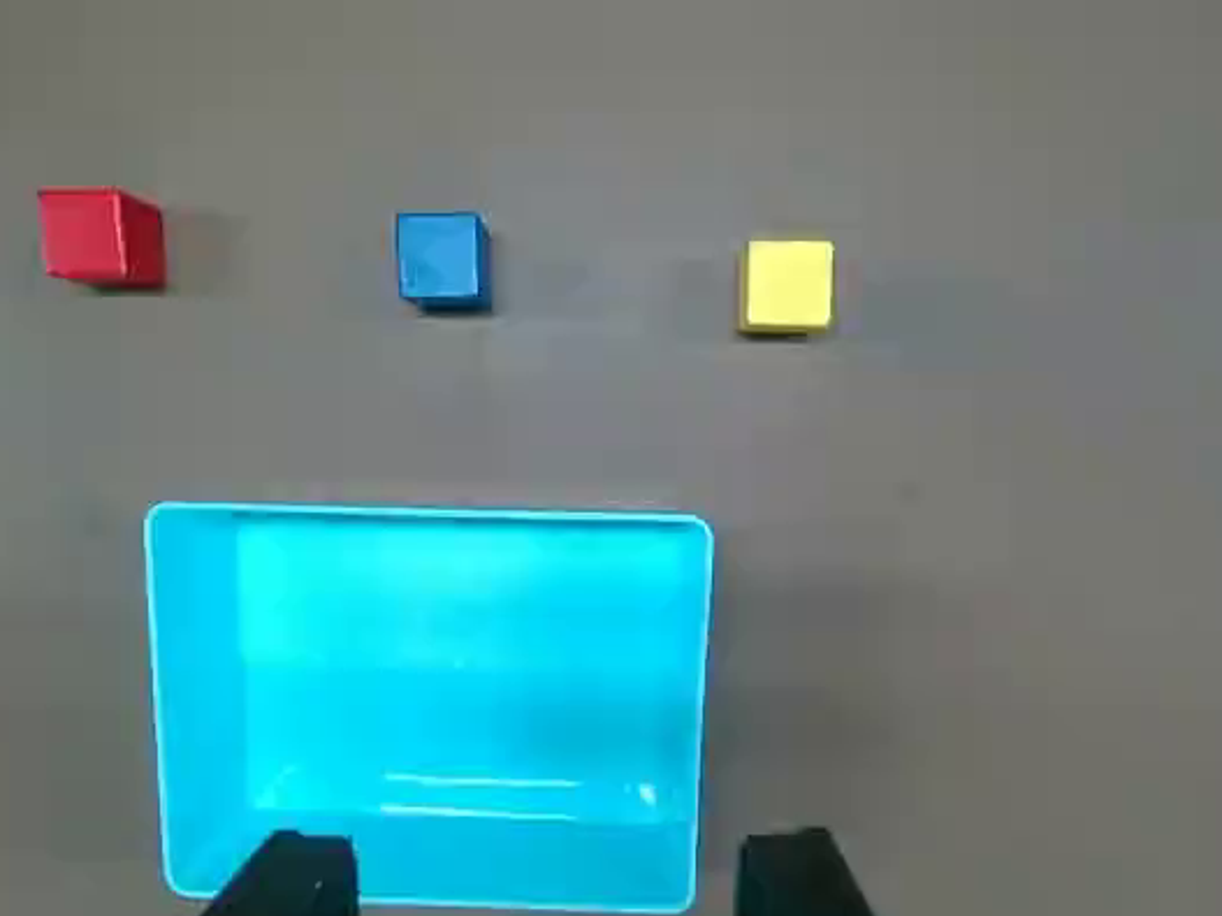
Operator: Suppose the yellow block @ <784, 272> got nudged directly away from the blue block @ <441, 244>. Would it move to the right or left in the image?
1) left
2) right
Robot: 2
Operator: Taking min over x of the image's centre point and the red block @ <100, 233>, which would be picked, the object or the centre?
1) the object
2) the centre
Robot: 1
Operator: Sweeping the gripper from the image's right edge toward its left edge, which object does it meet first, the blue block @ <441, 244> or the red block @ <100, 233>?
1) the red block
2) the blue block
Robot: 2
